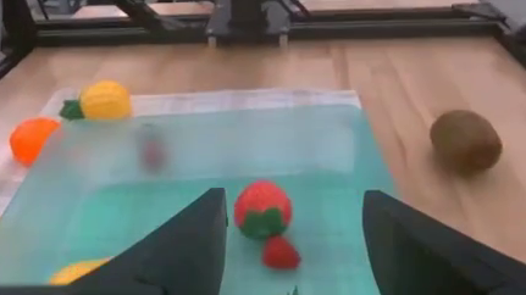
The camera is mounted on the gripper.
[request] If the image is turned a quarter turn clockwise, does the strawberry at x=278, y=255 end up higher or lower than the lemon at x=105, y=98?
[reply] lower
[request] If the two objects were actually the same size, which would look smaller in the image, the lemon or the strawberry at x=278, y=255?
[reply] the lemon
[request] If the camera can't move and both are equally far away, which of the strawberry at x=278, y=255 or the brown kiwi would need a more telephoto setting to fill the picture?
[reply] the strawberry
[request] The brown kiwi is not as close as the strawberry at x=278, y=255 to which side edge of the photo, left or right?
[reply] left
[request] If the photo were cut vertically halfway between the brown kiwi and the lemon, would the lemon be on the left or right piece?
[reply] left
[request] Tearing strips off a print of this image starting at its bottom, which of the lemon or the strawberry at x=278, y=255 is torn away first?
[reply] the strawberry
